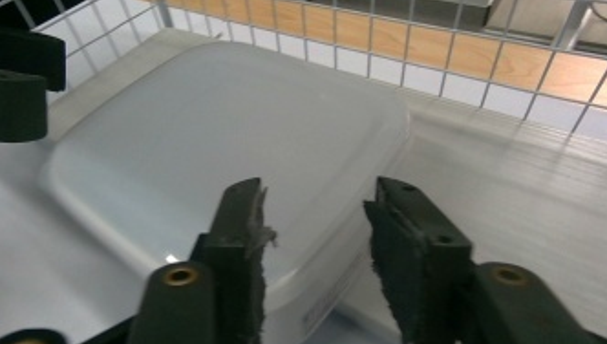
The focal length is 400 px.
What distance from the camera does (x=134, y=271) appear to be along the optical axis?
0.208m

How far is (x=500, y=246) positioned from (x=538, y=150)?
7.1 centimetres

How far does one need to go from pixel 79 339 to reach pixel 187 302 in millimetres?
164

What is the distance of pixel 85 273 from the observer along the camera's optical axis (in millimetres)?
210

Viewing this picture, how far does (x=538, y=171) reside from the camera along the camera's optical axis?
214mm

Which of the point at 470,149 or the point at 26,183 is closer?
the point at 470,149

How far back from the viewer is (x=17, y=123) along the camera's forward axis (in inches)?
5.15

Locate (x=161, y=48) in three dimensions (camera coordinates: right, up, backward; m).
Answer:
(-0.125, 0.109, -0.348)

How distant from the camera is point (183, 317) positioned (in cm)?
5.9

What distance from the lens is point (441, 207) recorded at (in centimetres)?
20.2

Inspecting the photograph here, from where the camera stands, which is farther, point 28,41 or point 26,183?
point 26,183

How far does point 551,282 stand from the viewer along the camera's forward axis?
171 mm

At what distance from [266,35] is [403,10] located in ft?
4.598

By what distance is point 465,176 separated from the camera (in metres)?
0.215

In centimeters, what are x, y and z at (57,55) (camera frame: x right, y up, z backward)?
(-11.1, 5.3, -17.6)

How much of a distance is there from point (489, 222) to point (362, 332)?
80 mm

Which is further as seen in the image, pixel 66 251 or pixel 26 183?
pixel 26 183

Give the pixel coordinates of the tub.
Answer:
(225, 141)
